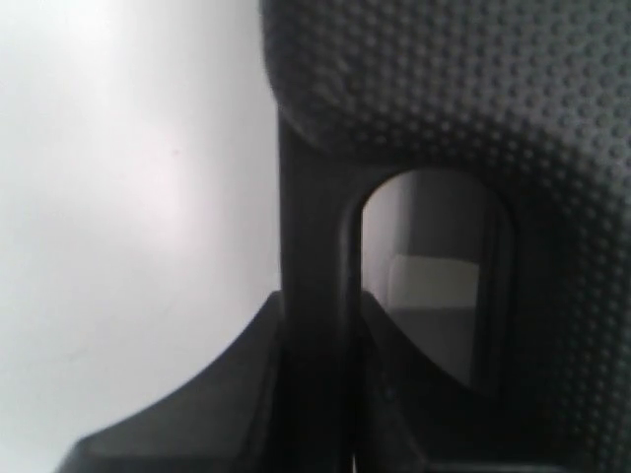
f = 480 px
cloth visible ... False.
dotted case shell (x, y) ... 474,89
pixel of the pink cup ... Pink cup not found.
